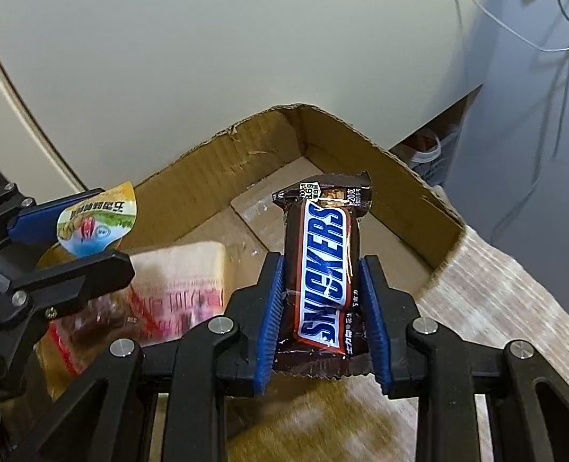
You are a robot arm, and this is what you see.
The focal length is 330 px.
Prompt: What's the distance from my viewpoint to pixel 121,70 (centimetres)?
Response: That's 17.8cm.

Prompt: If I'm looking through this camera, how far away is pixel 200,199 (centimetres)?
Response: 25.1cm.

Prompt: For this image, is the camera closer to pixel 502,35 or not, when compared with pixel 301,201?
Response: Nope

